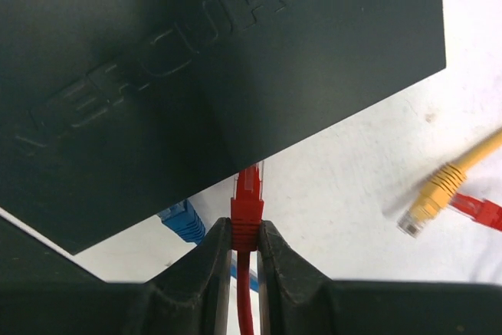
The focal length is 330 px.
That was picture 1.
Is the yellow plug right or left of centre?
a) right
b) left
a)
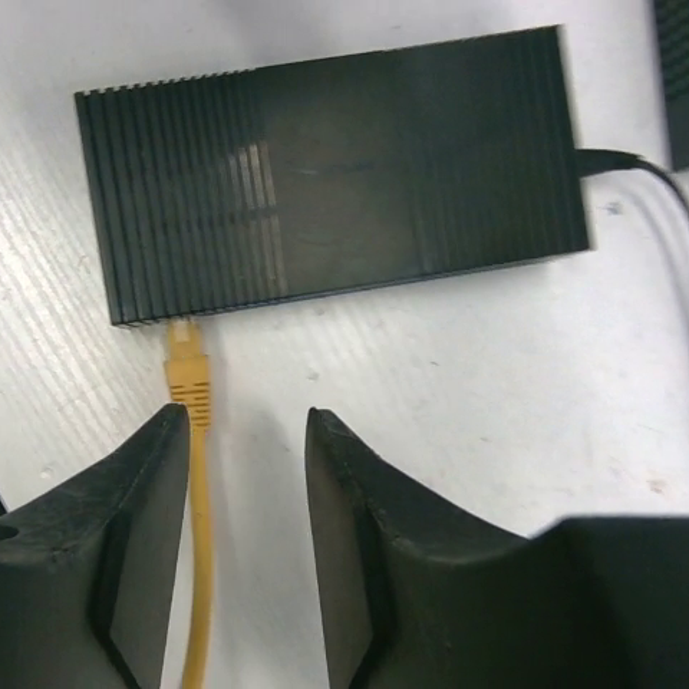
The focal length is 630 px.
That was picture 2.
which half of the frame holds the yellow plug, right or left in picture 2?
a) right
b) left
b)
